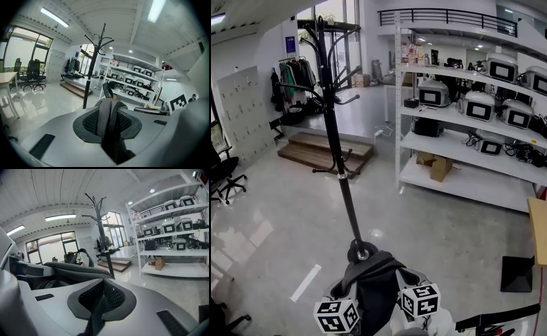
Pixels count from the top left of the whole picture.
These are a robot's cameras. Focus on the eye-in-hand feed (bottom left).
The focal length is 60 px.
Estimate the camera's range to the point at <100, 226>. Report lengths in feet. Round it. Digits only. Answer: 2
Estimate the camera's range to the point at <93, 211>. Report lengths in feet. Round it. Digits only. Answer: 8
Estimate the camera's range to the point at <114, 222>. Report lengths in feet. Round it. Digits only. Answer: 17
Estimate the camera's range to the point at <91, 231>. Report lengths in feet. Round it. Digits only. Answer: 12
